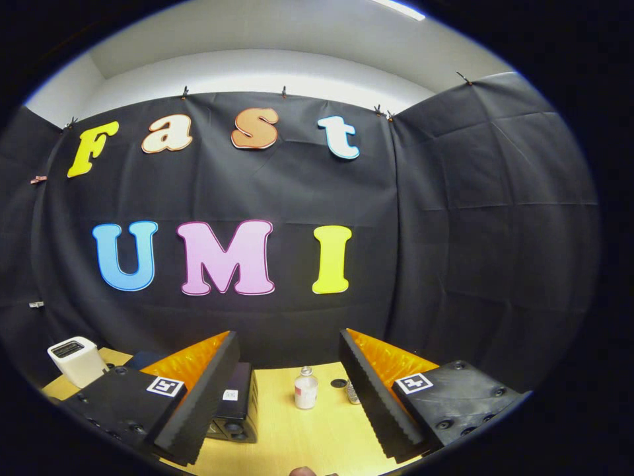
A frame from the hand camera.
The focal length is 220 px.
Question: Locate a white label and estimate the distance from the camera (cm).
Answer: (306, 389), 39.2 cm

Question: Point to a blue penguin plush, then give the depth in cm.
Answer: I don't see the blue penguin plush anywhere in the frame.

